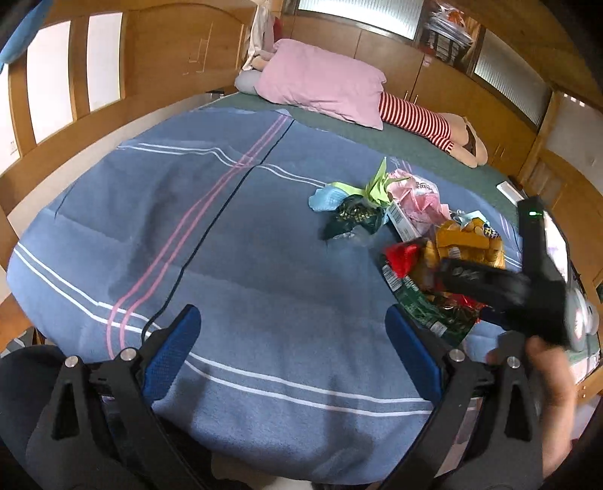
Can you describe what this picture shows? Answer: A gripper is held over a bed with a blue striped blanket, a pile of colorful crumpled wrappers, a pink pillow and a red-and-white striped item, with wooden panelling around it.
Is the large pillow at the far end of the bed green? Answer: No, the large pillow is pink.
From the camera's point of view, is the surface at (307, 292) or the surface at (155, 192) farther away? Answer: the surface at (155, 192)
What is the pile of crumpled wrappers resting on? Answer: A blue striped blanket.
Going by depth from the camera, is the surface at (283, 262) the nearer one relative to the surface at (400, 107)? Return a boolean. Answer: true
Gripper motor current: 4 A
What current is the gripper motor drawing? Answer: The gripper motor is drawing 4 A.
Which is nearer to us in this shot, the dark green wrapper near (354, 218) or the surface at (159, 80)? Answer: the dark green wrapper near (354, 218)
Which one is more in the foreground, the blue striped blanket near (245, 264) or the pink pillow near (321, 83)? Answer: the blue striped blanket
